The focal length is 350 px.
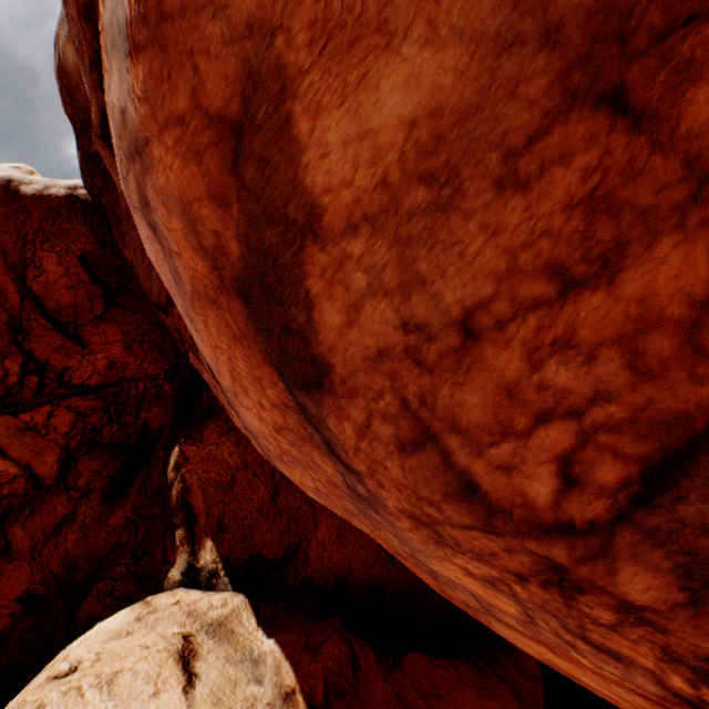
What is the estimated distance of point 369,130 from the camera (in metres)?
2.30

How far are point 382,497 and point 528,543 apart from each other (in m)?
1.16

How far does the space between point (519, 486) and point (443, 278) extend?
1.31 meters

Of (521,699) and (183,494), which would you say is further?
(183,494)

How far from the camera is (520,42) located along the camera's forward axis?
2100 millimetres

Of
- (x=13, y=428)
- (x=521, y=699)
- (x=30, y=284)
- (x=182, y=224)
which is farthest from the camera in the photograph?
(x=30, y=284)

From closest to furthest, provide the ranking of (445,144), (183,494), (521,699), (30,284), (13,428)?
(445,144) < (521,699) < (183,494) < (13,428) < (30,284)

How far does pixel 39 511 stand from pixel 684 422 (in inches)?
565

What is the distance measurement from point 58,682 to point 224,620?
8.40 ft

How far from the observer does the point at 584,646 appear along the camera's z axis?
7.93ft

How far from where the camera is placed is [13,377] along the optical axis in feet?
35.7

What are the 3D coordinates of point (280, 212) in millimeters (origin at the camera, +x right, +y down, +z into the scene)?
(-503, -972, 2420)

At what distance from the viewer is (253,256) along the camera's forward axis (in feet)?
8.40

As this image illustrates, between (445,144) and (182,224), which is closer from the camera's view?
(445,144)

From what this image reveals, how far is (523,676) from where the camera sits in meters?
7.86

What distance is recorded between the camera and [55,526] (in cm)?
1002

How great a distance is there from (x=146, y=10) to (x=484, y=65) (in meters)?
2.48

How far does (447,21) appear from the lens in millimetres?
2162

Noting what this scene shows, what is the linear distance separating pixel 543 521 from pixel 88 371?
14115 millimetres

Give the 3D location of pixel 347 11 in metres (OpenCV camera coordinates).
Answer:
(-0.04, -2.14, 2.21)

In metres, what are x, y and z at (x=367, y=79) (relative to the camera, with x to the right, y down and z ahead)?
(0.08, -1.76, 2.27)

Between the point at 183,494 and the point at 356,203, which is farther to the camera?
the point at 183,494

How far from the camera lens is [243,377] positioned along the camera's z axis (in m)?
3.55
